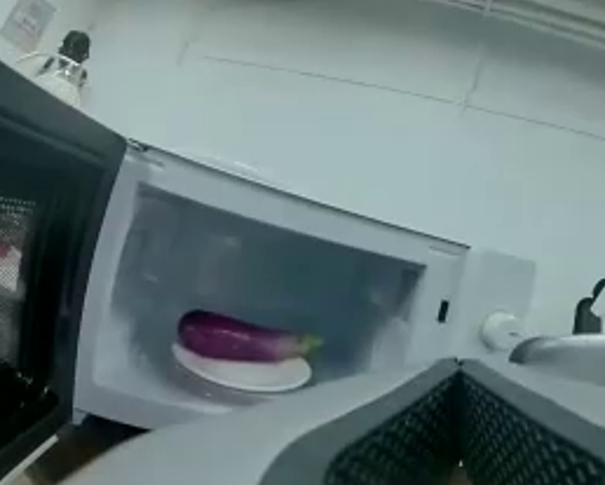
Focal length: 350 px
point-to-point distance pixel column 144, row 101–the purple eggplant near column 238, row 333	343.5cm
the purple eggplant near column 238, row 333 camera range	41.6cm
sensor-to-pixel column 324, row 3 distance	269.5cm
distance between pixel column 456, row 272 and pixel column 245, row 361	24.7cm
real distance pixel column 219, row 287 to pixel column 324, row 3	295.5cm
